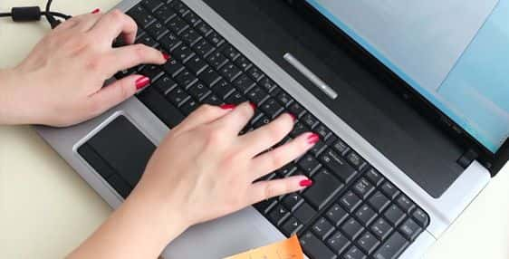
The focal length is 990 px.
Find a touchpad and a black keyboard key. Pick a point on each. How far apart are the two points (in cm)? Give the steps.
Touchpad: pixel (119, 154), depth ≈ 94.6 cm
Black keyboard key: pixel (161, 107), depth ≈ 96.9 cm
Offset in the image plane ≈ 6.0 cm
Depth offset = 96.9 − 94.6 = 2.3 cm
Total distance = √(offset in the image plane² + depth offset²) = √(6.0² + 2.3²) = 6.4 cm
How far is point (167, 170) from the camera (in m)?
0.91
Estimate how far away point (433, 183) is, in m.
0.93
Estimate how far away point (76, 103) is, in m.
0.95
